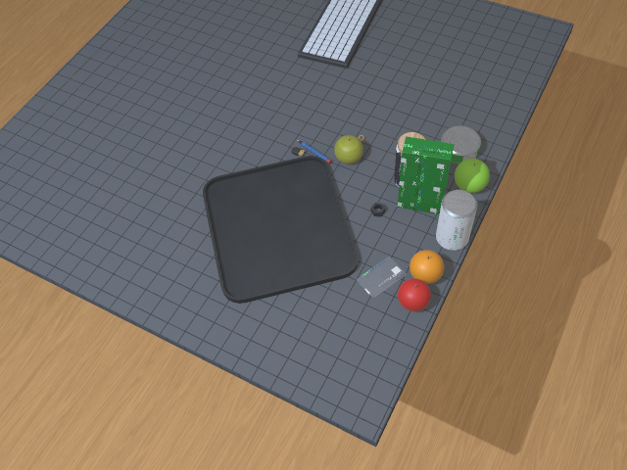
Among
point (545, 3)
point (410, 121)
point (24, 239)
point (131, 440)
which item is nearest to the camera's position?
point (24, 239)

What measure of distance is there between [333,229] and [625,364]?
1.169 metres

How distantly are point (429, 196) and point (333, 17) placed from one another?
0.635 meters

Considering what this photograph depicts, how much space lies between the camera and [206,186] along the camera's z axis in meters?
1.437

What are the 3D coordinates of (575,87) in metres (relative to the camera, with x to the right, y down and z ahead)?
(1.033, -0.581, 2.630)

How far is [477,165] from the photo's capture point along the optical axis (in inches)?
53.60

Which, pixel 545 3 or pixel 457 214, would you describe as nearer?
pixel 457 214

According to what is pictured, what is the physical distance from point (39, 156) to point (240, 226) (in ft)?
1.714

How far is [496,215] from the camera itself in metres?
2.322

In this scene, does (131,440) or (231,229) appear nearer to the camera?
(231,229)

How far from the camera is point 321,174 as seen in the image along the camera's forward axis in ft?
4.761

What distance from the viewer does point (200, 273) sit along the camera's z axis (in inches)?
52.58

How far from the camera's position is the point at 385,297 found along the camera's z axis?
128.4 cm

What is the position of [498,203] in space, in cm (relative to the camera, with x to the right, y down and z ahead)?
(65.0, -11.2, 235.1)

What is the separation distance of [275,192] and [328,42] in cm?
46.4

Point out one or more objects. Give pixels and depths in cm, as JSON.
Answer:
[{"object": "can", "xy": [462, 143], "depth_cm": 143.6}, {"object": "card", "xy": [381, 277], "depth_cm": 130.7}]

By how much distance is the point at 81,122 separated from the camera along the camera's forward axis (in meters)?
1.580

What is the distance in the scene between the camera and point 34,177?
149.6 cm
